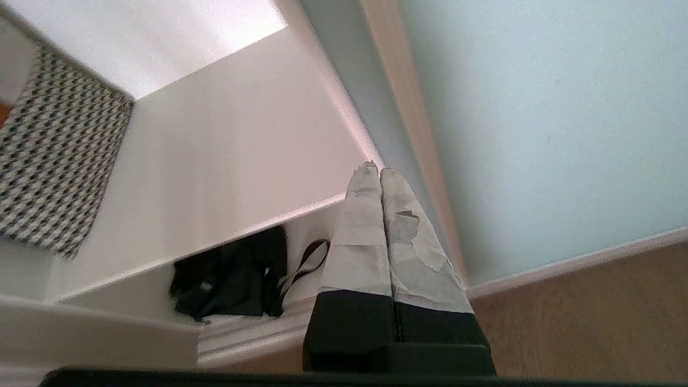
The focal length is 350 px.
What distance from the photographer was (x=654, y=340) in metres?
0.773

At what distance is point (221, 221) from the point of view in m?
0.625

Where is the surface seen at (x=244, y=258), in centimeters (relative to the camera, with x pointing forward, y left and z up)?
(104.1, 30.4, -19.6)

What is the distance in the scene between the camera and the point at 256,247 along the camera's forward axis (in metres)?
1.051

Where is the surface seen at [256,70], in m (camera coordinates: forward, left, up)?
(0.789, 0.202, 0.284)

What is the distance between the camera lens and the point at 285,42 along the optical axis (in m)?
0.787

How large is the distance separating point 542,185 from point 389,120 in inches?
11.53

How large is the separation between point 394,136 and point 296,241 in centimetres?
80.4

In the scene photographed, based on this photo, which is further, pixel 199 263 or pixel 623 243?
pixel 199 263

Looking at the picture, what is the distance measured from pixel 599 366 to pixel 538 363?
126mm

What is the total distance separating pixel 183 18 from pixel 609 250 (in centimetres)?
111.6

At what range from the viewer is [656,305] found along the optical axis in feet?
2.631

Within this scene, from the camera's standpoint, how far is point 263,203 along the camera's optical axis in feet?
1.996

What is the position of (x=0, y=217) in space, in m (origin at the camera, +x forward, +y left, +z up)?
(0.613, 0.617, -0.043)

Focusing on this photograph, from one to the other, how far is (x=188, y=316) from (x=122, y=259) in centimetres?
43.5

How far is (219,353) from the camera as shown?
1.029 metres

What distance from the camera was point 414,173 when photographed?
0.391 m

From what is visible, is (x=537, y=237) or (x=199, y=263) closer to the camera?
(x=537, y=237)

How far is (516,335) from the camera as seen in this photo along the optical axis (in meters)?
0.865

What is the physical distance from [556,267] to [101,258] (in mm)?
1039
